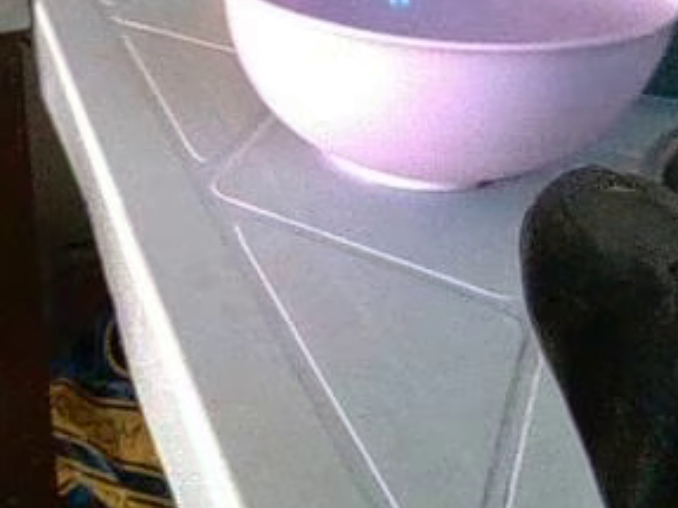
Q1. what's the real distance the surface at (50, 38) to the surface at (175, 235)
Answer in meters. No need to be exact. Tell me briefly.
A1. Somewhere around 0.17 m.

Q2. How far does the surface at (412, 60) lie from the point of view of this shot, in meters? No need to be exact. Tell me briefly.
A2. 0.24 m, roughly.

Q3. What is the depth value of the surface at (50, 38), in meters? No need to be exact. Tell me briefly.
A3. Close to 0.40 m.

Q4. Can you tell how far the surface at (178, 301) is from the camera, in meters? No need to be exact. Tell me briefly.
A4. Around 0.25 m.

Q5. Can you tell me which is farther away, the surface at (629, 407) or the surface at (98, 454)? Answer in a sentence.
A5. The surface at (98, 454) is farther.

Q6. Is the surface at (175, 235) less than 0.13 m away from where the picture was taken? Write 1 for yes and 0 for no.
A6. 0

